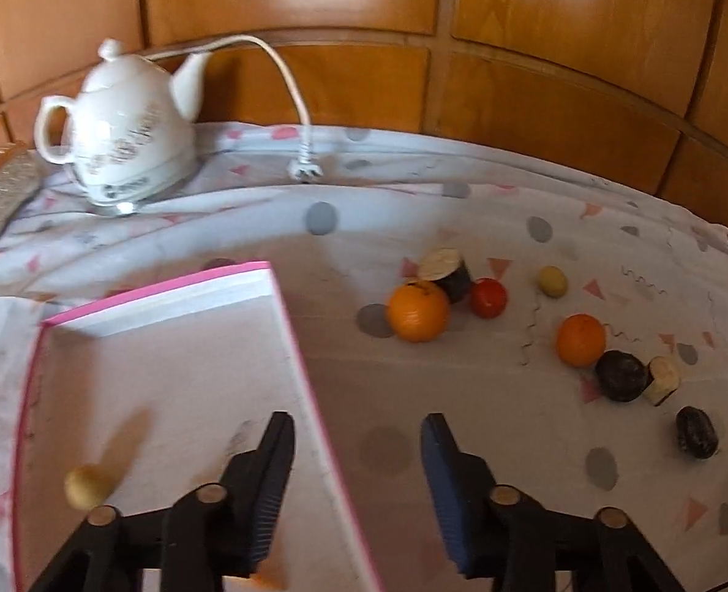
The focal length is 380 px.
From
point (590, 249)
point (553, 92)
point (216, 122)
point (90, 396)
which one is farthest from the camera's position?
point (216, 122)

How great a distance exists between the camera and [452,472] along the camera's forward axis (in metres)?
0.082

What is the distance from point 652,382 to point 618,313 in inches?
3.56

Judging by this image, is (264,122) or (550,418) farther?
(264,122)

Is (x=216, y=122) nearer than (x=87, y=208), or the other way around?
(x=87, y=208)

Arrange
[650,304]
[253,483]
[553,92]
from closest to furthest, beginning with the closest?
1. [253,483]
2. [650,304]
3. [553,92]

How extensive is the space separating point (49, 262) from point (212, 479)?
309 millimetres

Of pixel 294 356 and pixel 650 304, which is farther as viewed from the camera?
pixel 650 304

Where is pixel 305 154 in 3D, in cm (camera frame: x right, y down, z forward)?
(-5.9, -14.5, 36.3)

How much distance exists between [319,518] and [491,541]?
0.125 metres

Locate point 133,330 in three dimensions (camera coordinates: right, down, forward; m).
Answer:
(-0.169, 0.023, 0.238)

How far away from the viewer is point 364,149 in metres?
0.440

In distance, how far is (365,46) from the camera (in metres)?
0.380

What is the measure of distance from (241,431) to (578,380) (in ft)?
0.755

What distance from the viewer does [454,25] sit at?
35.0 cm

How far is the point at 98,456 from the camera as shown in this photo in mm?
169

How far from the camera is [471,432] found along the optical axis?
205mm

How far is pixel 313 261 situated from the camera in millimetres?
298

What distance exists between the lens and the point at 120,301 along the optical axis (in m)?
0.227

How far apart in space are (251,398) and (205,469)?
0.051 metres

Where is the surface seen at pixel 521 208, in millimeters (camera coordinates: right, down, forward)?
(164, -92, 361)

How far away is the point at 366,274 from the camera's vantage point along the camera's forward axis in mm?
291

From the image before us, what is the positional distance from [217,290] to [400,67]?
343 mm
